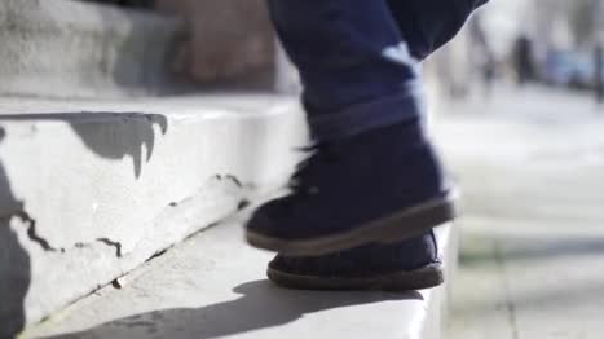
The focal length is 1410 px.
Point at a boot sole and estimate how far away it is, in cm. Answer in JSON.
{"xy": [365, 233], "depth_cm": 101.4}
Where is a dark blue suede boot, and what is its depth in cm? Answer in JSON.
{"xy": [357, 196], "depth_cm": 101.8}
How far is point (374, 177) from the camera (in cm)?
101.6
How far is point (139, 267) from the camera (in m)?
1.205
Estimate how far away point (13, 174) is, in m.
0.972
